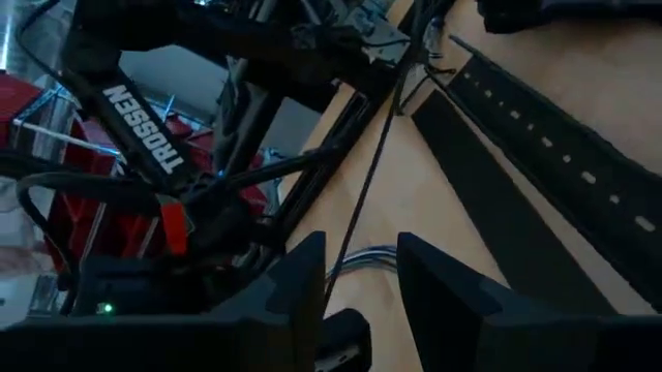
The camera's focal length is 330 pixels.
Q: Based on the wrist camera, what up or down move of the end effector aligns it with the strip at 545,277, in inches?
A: 4.0in down
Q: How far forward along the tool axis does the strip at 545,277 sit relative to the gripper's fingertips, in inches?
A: Approximately 4.9in
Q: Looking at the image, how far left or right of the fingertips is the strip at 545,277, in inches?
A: 6.2in right
